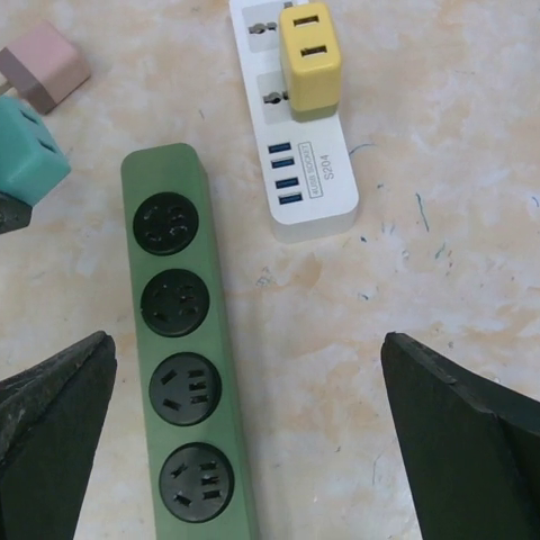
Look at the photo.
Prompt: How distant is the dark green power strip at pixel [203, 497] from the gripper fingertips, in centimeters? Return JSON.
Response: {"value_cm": 12.1}

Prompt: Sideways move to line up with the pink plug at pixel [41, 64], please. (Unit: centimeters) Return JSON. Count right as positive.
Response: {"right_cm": -13.6}

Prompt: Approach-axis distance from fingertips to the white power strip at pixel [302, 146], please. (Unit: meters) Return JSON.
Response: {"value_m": 0.148}

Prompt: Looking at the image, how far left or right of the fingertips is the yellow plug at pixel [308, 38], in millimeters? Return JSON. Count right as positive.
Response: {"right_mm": 26}

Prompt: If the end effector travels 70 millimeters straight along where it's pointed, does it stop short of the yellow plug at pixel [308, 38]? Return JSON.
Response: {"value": true}

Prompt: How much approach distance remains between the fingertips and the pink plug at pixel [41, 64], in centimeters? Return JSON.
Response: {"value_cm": 21.6}

